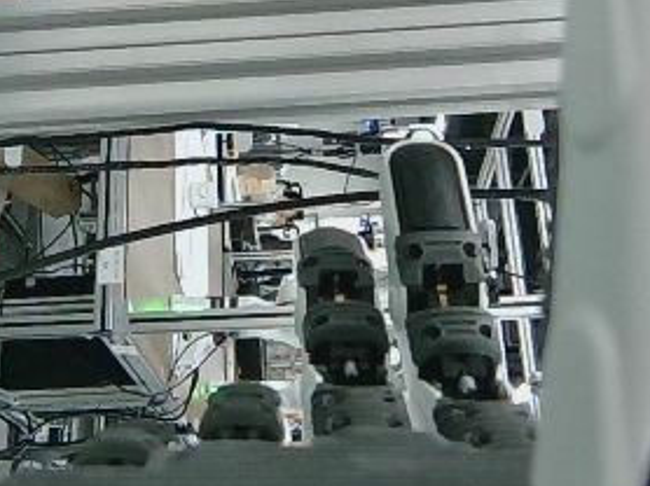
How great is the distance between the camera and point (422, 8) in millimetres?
496

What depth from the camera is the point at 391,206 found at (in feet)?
0.802

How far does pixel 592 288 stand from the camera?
0.242 feet

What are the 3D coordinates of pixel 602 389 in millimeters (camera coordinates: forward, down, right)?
(72, 9, 18)

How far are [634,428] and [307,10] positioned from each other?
443 mm

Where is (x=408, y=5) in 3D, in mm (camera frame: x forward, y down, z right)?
(498, -110, 38)

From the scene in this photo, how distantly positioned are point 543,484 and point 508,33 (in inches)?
17.05

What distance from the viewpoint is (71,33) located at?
19.39 inches

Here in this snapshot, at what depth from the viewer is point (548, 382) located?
3.12 inches

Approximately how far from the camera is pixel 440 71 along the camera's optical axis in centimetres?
49.1

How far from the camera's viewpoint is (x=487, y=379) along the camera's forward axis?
212 mm

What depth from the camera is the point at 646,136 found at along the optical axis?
0.239 feet

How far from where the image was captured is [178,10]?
1.628 ft

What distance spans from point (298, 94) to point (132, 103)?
0.076 metres

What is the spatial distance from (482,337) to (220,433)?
0.059 metres

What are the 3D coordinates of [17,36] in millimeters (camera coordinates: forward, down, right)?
(492, -96, -144)
